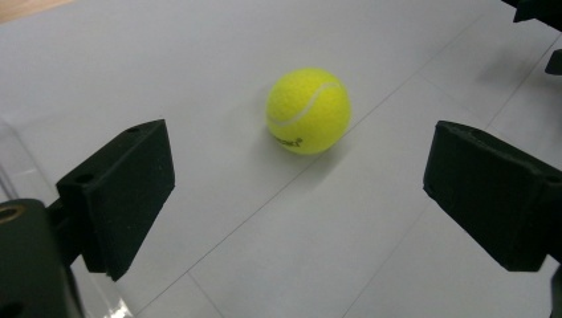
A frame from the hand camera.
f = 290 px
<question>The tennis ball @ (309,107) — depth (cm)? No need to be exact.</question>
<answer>about 20 cm</answer>
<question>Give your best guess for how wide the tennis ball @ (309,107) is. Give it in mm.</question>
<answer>about 63 mm</answer>
